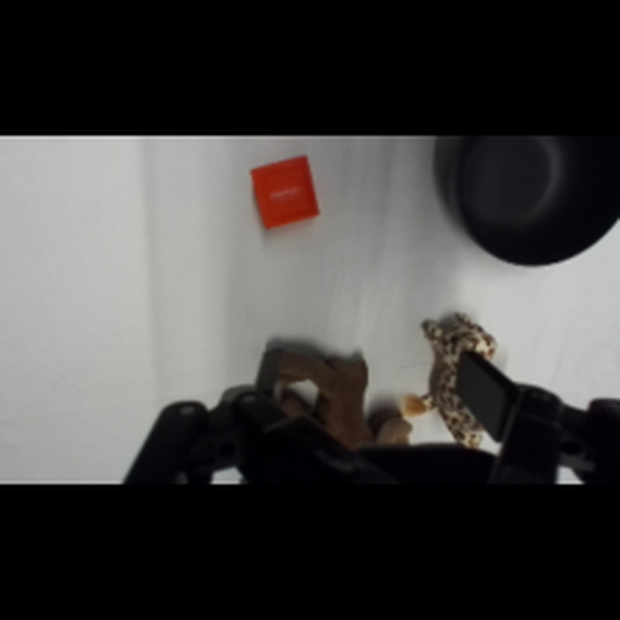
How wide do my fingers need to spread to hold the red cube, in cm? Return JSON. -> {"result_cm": 5.5}
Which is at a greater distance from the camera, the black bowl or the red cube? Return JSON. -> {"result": "black bowl"}
